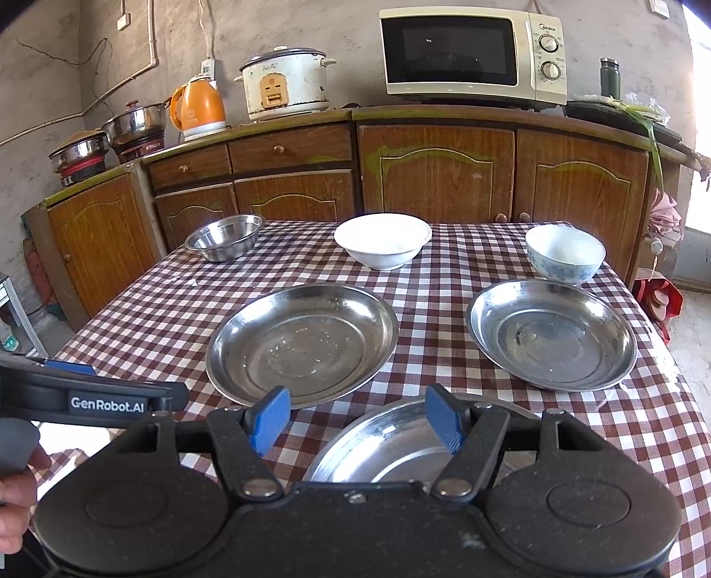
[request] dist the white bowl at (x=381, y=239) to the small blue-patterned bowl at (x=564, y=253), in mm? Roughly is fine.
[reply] 313 mm.
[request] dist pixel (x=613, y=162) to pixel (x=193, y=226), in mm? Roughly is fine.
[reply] 1266 mm.
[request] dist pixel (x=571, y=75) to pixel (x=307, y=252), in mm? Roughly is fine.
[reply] 1155 mm.
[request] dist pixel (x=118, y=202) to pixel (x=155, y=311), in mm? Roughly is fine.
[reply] 786 mm.
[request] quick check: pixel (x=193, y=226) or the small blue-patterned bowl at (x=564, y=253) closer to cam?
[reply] The small blue-patterned bowl at (x=564, y=253).
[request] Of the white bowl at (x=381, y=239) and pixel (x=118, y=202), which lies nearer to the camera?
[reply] The white bowl at (x=381, y=239).
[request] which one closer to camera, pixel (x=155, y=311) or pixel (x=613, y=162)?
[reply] Pixel (x=155, y=311).
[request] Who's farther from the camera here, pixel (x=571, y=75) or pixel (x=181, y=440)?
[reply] Pixel (x=571, y=75).
